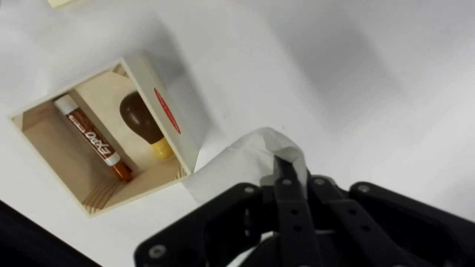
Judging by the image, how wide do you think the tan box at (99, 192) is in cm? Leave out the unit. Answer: 14
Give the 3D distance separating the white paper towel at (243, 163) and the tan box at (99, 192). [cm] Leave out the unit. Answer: 23
